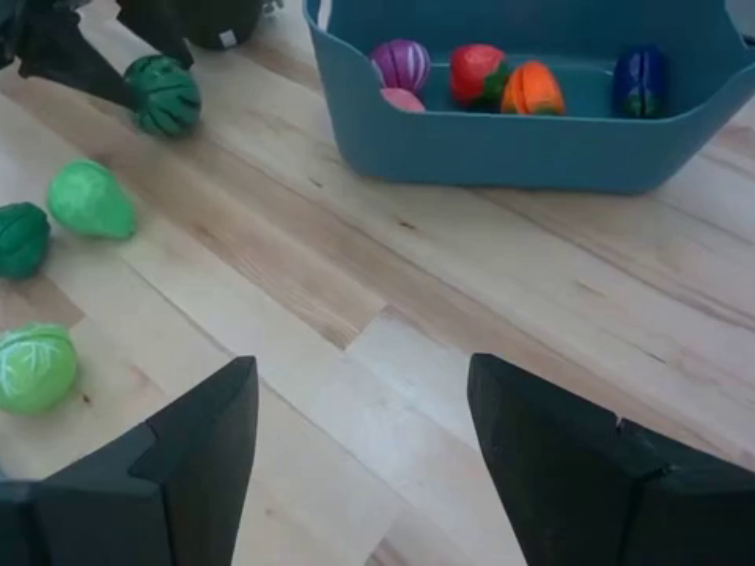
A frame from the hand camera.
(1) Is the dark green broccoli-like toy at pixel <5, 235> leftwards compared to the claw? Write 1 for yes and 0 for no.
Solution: 1
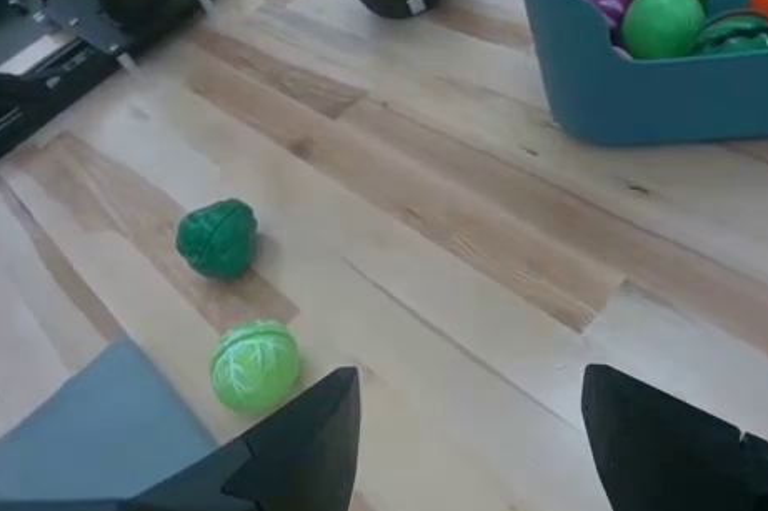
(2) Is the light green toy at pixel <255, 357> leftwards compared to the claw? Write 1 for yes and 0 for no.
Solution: 1
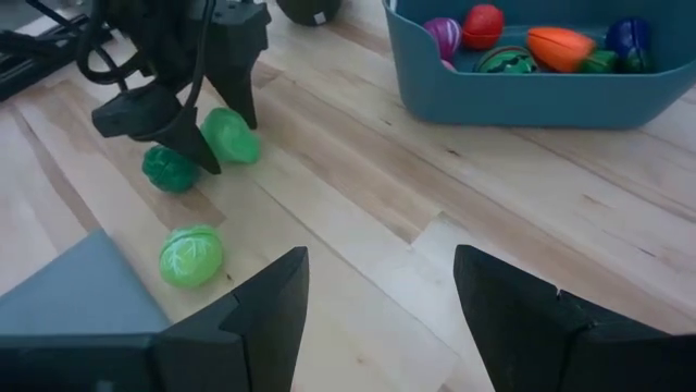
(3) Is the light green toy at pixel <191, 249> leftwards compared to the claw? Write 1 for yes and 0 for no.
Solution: 1
